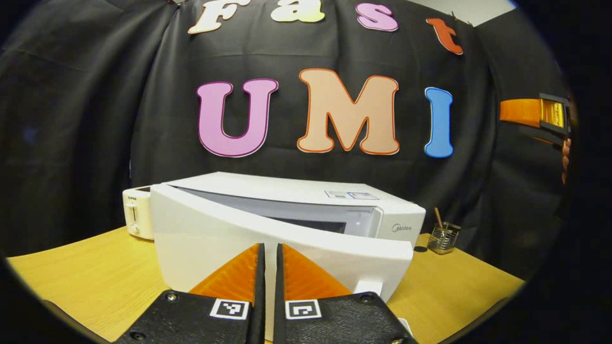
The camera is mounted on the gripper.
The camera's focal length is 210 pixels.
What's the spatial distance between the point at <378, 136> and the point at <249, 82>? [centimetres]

47.3 cm.

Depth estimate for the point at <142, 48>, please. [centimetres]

52.0 cm.

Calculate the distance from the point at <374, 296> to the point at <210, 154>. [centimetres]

70.2 cm.

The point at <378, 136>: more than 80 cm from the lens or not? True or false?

False.

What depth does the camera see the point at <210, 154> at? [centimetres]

65.8 cm.

